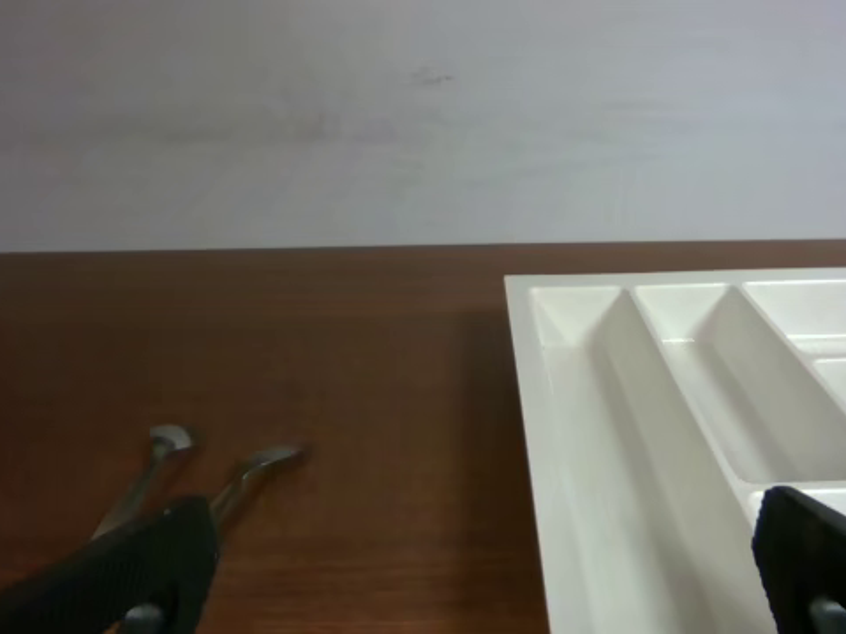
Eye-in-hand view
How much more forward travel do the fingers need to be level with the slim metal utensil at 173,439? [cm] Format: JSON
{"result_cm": 21.2}
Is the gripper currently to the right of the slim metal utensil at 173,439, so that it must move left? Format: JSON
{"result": true}
